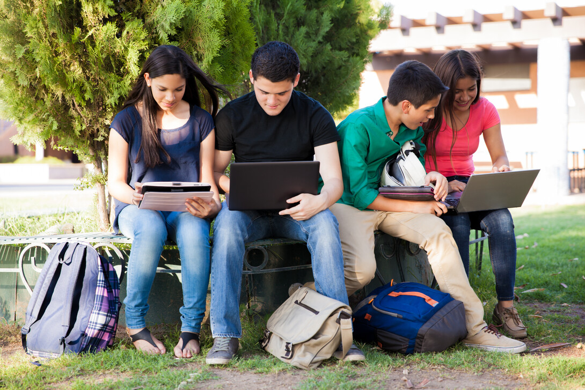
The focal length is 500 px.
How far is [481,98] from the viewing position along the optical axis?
3893 millimetres

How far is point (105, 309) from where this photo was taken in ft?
9.22

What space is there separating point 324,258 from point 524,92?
588 inches

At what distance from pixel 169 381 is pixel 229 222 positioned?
2.86 feet

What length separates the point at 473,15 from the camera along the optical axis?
1179cm

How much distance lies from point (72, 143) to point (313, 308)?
2.34 meters

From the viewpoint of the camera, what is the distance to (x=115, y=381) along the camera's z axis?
8.05 feet

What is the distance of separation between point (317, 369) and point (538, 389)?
1056mm

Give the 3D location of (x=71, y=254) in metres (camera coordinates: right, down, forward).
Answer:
(-1.27, 0.34, 2.90)

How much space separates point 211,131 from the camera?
10.4ft

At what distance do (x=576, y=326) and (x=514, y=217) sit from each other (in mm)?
5690

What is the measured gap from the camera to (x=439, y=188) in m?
3.14

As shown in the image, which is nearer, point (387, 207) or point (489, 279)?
point (387, 207)

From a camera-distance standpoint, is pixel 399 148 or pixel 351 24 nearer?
pixel 399 148

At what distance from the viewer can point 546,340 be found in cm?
316

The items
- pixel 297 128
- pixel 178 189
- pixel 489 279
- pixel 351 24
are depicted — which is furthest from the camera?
pixel 351 24

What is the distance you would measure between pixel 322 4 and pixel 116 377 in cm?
408

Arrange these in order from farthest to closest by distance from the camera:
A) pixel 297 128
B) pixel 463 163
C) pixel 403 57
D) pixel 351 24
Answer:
pixel 403 57, pixel 351 24, pixel 463 163, pixel 297 128

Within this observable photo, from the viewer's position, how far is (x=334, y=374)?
2.50m

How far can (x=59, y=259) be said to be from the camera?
2.91 metres

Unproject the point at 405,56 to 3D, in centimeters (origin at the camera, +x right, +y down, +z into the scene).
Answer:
(349, -430, 1558)

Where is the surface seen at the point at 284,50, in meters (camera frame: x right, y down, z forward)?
(-0.05, -0.84, 2.92)

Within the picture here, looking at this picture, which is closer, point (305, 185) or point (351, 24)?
point (305, 185)
